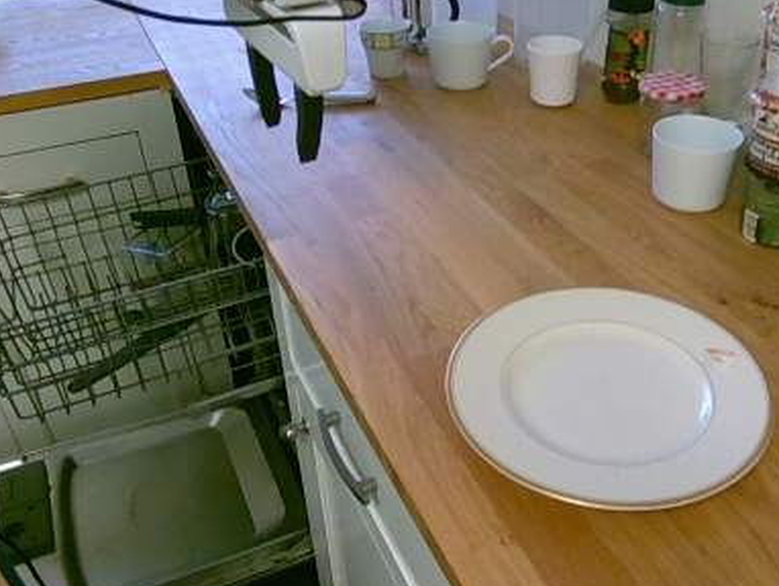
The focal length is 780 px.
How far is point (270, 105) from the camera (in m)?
0.823
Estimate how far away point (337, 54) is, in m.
0.677
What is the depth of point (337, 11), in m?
0.667
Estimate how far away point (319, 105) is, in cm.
74.1
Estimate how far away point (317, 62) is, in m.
0.670
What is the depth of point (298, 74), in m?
0.692
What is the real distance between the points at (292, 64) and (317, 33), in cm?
5.0
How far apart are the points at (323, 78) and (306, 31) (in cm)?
4.3
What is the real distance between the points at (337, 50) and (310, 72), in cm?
3.1
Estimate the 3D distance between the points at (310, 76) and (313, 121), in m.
0.083
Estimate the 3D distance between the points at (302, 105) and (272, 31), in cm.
7.0
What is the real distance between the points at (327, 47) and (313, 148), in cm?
13.2
